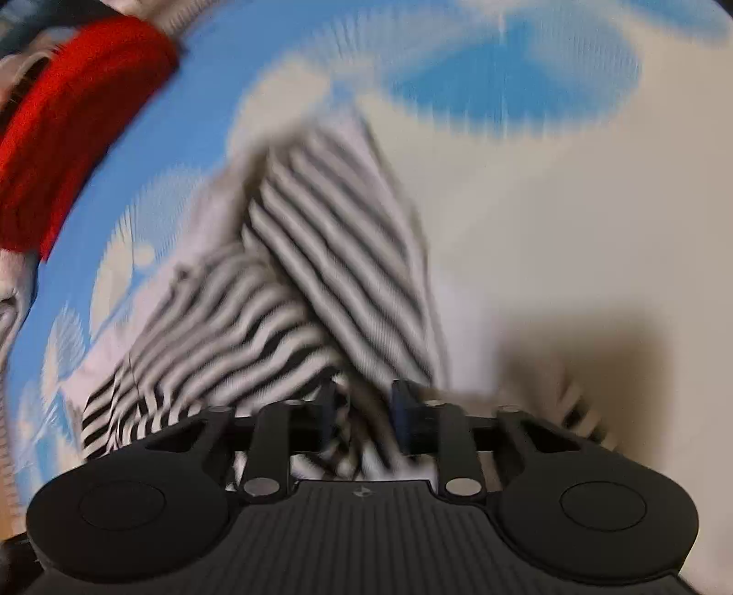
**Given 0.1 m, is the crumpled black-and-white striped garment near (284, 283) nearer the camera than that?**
nope

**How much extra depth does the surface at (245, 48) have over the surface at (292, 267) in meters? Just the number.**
0.159

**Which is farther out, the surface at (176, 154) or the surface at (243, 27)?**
surface at (243, 27)

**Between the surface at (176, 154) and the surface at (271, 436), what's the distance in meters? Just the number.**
0.427

